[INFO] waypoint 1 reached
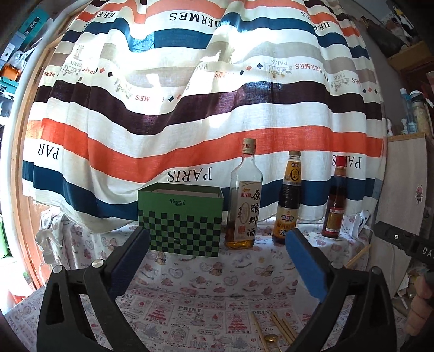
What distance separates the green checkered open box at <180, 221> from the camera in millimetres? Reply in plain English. About 320 millimeters from the camera.
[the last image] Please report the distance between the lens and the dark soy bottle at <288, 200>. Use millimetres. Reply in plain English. 390 millimeters, roughly.
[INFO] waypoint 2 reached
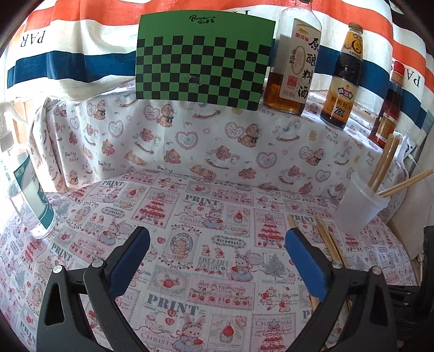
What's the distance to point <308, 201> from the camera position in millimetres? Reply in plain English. 299 millimeters, roughly.
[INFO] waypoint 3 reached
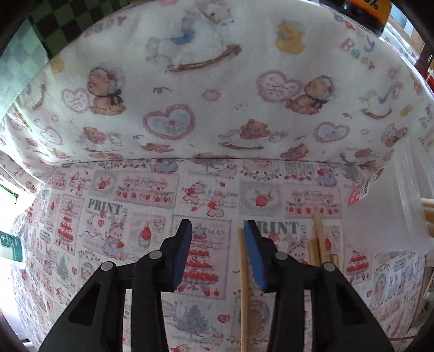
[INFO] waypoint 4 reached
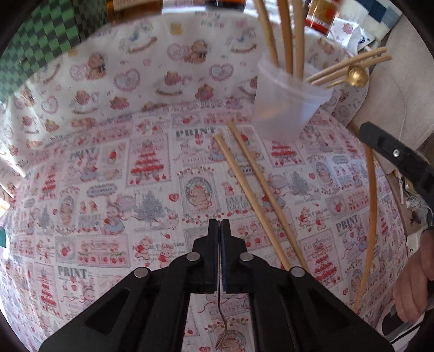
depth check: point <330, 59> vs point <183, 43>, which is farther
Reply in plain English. I think point <330, 59>.
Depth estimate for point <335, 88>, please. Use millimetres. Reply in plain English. About 245 millimeters.
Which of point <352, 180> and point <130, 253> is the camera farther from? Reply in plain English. The more distant is point <352, 180>.
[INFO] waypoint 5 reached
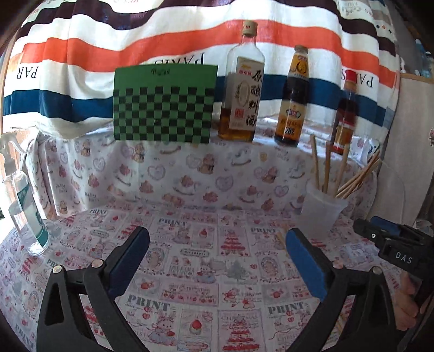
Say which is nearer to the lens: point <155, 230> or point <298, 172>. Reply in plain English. That's point <155, 230>.
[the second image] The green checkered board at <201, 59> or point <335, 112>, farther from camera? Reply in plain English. The farther one is point <335, 112>.
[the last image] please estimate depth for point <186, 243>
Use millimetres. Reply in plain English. 259 millimeters from the camera.
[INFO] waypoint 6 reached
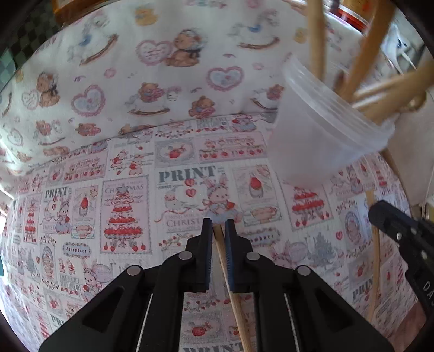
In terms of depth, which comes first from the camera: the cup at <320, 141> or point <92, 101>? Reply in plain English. That's the cup at <320, 141>.
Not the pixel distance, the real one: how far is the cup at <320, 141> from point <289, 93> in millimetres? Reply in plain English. Estimated: 37 millimeters.
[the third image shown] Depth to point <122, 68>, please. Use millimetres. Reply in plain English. About 64 millimeters.
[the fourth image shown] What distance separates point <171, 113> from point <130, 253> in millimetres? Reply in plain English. roughly 197 millimeters
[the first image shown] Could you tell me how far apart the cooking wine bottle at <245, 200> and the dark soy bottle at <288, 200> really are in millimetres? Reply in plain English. I'd say 124 millimeters.
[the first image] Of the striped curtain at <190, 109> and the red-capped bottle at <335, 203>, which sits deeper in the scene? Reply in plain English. My answer is the red-capped bottle.
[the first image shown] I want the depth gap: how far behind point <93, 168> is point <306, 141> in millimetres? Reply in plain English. Around 58 millimeters, I think.
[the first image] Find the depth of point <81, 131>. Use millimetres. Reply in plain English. Maybe 323 millimeters.
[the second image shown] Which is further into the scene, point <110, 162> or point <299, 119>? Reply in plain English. Point <110, 162> is deeper.
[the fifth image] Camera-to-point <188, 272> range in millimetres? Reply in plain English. The camera is 207 millimeters from point <188, 272>.
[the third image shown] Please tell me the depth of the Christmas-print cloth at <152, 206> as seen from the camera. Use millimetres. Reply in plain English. 153 millimeters or so.
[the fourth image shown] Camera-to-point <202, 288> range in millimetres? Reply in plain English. I'd say 65 millimeters.
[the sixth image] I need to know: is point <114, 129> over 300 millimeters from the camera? no
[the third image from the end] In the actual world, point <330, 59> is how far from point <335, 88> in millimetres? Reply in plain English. The distance is about 73 millimeters.
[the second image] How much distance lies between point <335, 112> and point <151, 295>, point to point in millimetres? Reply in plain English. Close to 405 millimeters.
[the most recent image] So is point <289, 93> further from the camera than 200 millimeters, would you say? no
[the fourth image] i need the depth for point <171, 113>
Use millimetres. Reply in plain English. Looks like 230 millimeters.
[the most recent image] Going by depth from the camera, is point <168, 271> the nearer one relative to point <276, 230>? yes
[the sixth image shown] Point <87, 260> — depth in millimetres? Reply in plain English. Maybe 111 millimeters.
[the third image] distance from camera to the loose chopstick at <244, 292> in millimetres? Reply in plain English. Maybe 117 millimeters.
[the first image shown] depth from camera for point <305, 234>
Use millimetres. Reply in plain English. Around 461 millimeters.
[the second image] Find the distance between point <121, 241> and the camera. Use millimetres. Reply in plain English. Estimated at 182 millimeters.
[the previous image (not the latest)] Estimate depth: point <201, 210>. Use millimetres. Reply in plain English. It's roughly 348 millimeters from the lens.
